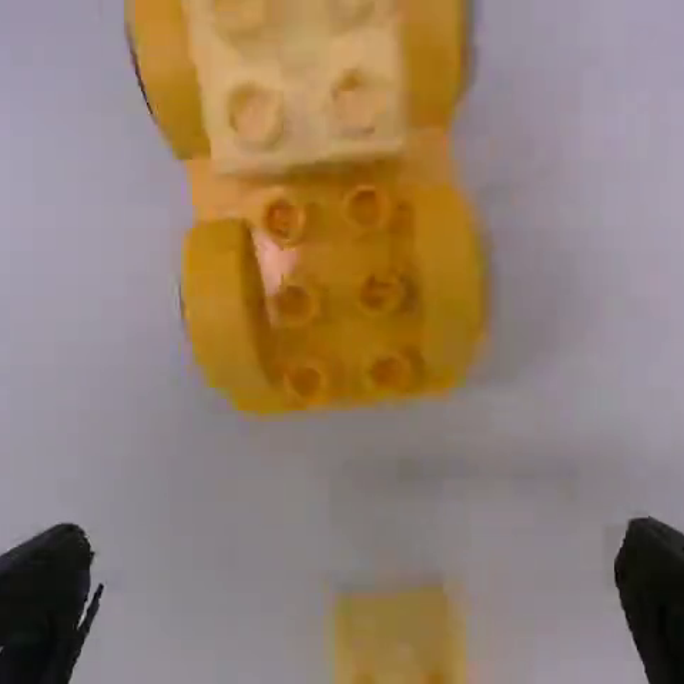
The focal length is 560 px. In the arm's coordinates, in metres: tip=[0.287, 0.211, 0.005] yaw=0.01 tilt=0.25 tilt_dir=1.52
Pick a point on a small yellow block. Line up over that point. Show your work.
Small yellow block: at (398, 637)
Where the gripper would land: (355, 459)
Offset right in the image ≈ 0.011 m
Offset up in the image ≈ -0.046 m
Image right, in the arm's axes = (cos(yaw), sin(yaw)) = (cos(0.01), sin(0.01)) = (1.000, 0.010)
Image up, in the arm's axes = (-sin(yaw), cos(yaw)) = (-0.010, 1.000)
Move = offset right × image right + offset up × image up = 0.011 × (1.000, 0.010) + (-0.046) × (-0.010, 1.000) = (0.011, -0.046) m
New position = tip + move = (0.287, 0.211) + (0.011, -0.046) = (0.298, 0.165) m
Distance to move = √(0.011² + (-0.046)²) = 0.047 m
Lined up before the move (within 0.02 m)? 0.047 ≥ 0.02, so no
